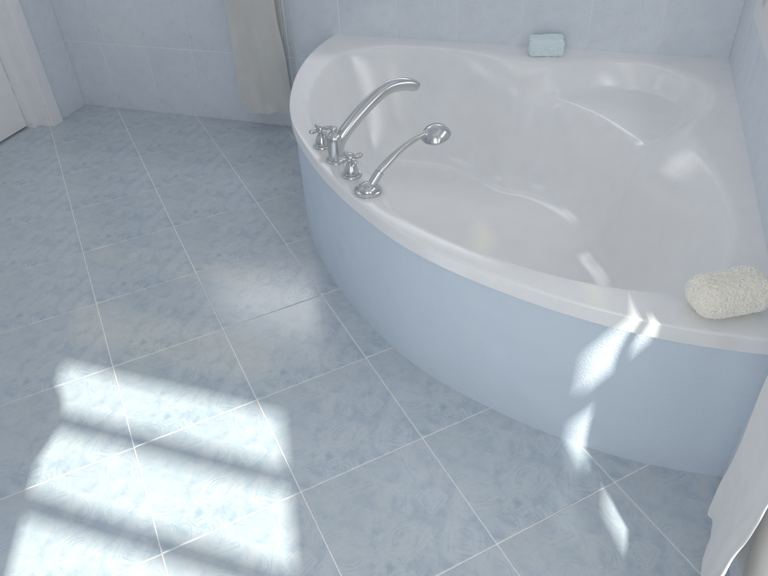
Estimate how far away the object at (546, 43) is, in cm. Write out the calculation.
Opposite edges: (528, 45), (564, 45)
Real size ≈ 13.8 cm
Size in pixels = 564 − 528 = 36 px
Focal length ≈ 670 px
Distance from the camera = focal length × real size / size in pixels = 670 × 13.8 / 36 = 256.8 cm
